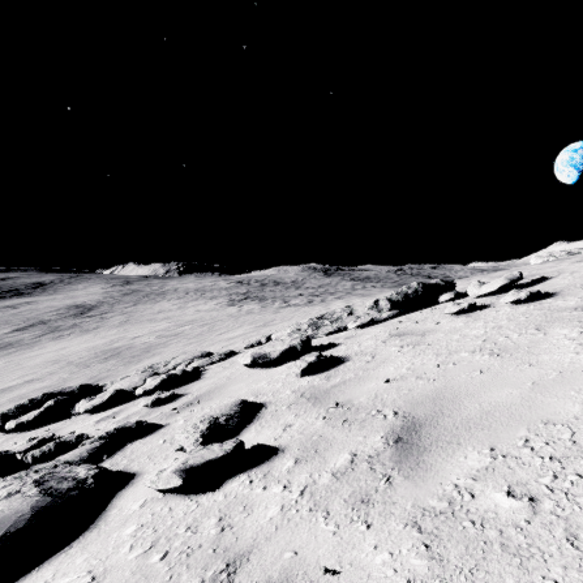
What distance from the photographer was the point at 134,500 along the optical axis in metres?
3.29

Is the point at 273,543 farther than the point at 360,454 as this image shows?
No

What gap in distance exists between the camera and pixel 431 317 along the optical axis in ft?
22.4

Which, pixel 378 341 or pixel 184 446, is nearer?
pixel 184 446

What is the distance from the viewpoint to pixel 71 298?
70913 millimetres

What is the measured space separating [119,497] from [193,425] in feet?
3.13

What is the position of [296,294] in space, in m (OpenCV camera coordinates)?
(0.81, 0.38, 51.19)

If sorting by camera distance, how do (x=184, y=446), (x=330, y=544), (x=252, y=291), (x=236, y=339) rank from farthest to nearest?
(x=252, y=291), (x=236, y=339), (x=184, y=446), (x=330, y=544)

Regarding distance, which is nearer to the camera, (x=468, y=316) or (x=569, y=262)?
(x=468, y=316)

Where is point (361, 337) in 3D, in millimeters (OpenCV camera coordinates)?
(1208, 779, 6984)

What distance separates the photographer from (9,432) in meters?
8.79

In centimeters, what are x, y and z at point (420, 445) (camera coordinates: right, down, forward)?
(81, 96, 255)

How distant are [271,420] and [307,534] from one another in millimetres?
2010

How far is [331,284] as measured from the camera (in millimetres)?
66870

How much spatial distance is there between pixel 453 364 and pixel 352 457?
1.64 meters

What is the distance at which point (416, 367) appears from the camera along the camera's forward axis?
13.7ft

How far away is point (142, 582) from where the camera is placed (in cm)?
218

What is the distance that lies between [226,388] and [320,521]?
14.5 ft

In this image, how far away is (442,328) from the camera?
18.3 feet

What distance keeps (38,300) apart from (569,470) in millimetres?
83711

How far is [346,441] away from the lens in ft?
9.84

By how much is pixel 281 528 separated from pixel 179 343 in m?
17.0

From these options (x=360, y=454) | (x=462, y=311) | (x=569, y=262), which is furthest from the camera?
(x=569, y=262)
